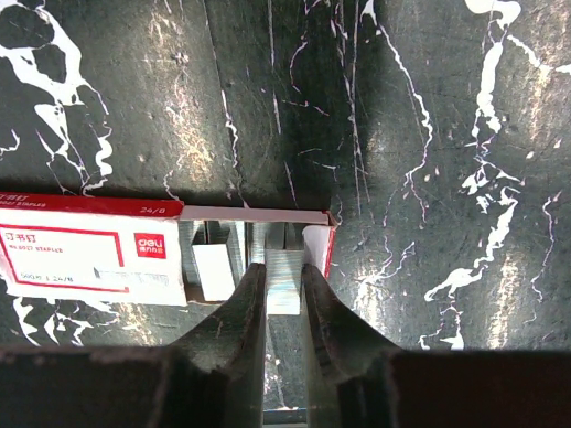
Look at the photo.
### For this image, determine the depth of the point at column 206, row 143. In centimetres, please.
13.6 cm

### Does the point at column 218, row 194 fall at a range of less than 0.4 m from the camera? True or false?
true

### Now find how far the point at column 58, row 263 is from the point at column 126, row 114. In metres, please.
0.059 m

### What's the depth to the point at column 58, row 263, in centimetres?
15.0 cm

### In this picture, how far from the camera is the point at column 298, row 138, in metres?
0.134 m

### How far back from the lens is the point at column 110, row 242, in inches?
5.7 in

